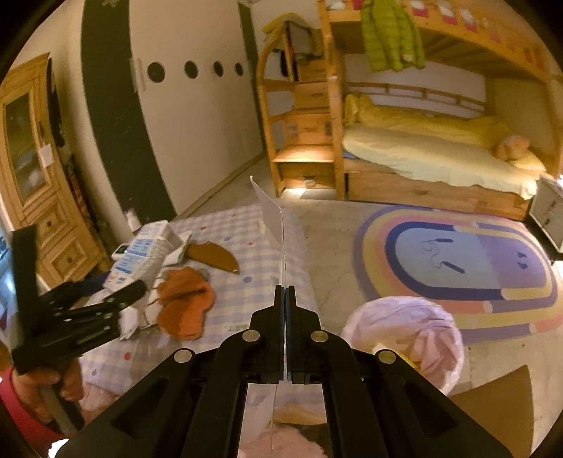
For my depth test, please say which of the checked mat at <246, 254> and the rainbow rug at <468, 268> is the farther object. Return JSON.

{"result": "rainbow rug"}

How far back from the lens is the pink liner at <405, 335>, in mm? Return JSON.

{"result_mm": 453}

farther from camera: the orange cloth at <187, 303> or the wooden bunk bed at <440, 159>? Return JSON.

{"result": "wooden bunk bed"}

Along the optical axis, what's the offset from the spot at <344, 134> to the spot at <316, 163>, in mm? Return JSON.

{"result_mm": 216}

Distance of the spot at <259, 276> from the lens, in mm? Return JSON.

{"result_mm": 342}

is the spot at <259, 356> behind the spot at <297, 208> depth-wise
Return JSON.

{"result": false}

